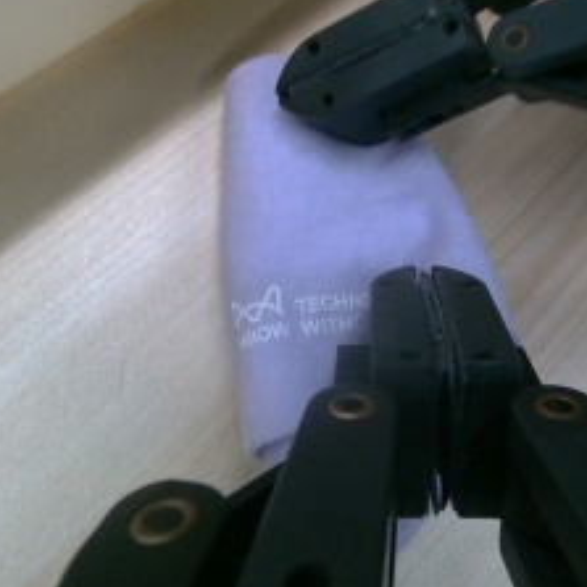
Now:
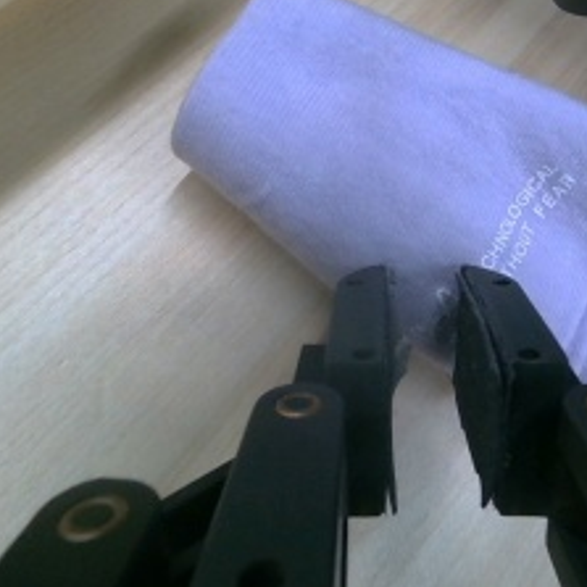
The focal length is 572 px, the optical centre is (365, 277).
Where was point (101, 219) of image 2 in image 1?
[138, 226]
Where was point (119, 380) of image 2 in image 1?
[141, 362]
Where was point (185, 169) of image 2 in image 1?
[211, 189]
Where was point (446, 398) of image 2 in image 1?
hidden
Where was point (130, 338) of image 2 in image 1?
[153, 327]
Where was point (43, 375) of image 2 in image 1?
[79, 352]
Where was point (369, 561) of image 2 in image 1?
hidden
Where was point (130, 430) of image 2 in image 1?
[146, 405]
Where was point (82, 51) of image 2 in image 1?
[135, 84]
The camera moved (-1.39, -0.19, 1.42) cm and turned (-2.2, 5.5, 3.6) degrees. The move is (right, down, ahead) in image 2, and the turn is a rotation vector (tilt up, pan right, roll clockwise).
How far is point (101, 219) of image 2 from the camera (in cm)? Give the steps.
Match in image 1: (138, 226)
Lens distortion: small
Without the rotation = (138, 226) rotated by (2.2, -5.5, -3.6) degrees = (67, 218)
Disparity in x = 67 - 101 = -34 px
Pixels from centre = 67 - 365 = -298 px
Depth = (focal length · move right - pixels from centre · move ahead) / disparity = (572 · (-1.39) - (-298) · 1.42) / (-34) = (-795.08 - (-423.16)) / (-34) = -371.92 / (-34) = 10.9 cm
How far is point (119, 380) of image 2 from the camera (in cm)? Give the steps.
Match in image 1: (141, 362)
Lens distortion: small
Without the rotation = (141, 362) rotated by (2.2, -5.5, -3.6) degrees = (82, 359)
Disparity in x = 82 - 119 = -37 px
Pixels from centre = 82 - 365 = -283 px
Depth = (focal length · move right - pixels from centre · move ahead) / disparity = (572 · (-1.39) - (-283) · 1.42) / (-37) = (-795.08 - (-401.86)) / (-37) = -393.22 / (-37) = 10.6 cm
